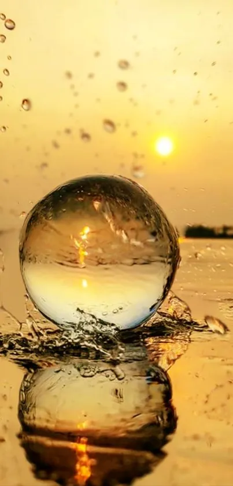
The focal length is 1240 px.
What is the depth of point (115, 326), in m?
0.621
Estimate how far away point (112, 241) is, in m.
0.619
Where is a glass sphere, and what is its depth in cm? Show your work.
Position in the image: (98, 252)
Endpoints: (19, 248), (179, 256)
Size in pixels = √((179 − 19)² + (256 − 248)²) = 160 px
Real size ≈ 8.0 cm
Distance = focal length × real size / size in pixels = 1240 × 8.0 / 160 = 62.0 cm
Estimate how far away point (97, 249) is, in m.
0.621
